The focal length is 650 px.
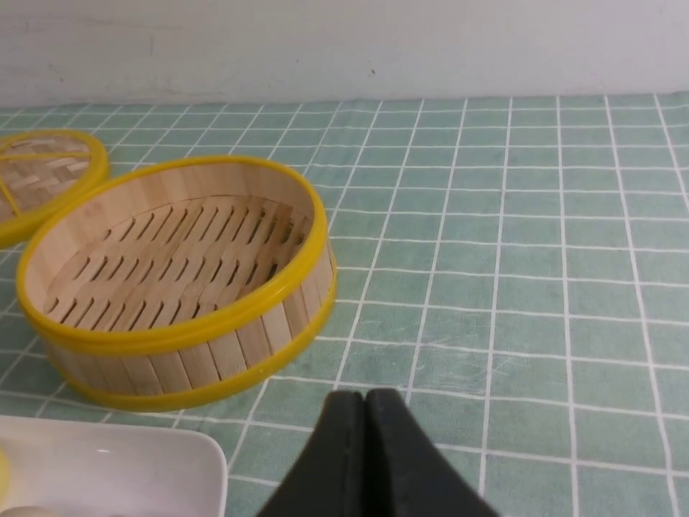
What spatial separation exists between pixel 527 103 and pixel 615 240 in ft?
0.86

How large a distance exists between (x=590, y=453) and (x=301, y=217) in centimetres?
27.0

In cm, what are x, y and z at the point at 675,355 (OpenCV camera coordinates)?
(21.1, 6.2, 42.0)

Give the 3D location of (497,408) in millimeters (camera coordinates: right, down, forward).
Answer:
(94, 93, 404)

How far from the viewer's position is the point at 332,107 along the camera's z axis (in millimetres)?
788

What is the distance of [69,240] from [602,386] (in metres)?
0.41

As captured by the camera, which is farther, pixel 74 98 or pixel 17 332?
pixel 74 98

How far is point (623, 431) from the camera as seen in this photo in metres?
0.38

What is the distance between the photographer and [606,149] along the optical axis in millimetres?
631

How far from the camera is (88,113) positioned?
34.31 inches

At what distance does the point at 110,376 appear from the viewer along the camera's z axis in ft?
1.34

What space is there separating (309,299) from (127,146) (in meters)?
0.43

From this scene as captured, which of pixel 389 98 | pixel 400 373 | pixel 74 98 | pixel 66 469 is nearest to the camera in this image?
pixel 66 469

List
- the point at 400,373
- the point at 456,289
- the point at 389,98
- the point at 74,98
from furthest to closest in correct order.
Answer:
1. the point at 74,98
2. the point at 389,98
3. the point at 456,289
4. the point at 400,373

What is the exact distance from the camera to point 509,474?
0.37 meters

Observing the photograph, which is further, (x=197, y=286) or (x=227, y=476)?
(x=197, y=286)

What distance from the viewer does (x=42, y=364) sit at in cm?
47.2

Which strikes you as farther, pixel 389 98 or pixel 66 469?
pixel 389 98

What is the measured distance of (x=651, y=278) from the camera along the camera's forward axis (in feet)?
1.58

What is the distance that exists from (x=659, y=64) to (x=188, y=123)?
1.758 feet

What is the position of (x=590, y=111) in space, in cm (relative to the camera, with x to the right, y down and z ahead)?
(25.9, -15.4, 69.5)

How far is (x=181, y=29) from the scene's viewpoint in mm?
793

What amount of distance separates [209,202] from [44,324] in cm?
20.8
